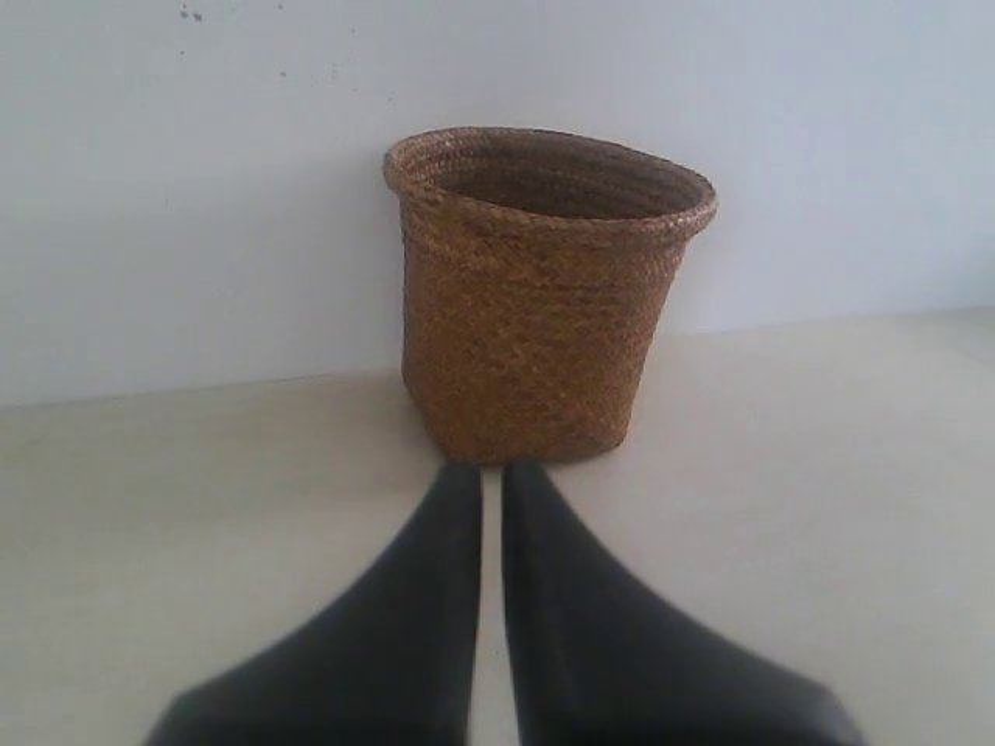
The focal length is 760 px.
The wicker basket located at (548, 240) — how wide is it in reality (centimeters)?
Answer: Around 20.4 cm
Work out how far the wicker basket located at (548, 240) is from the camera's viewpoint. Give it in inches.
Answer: Around 19.1 in
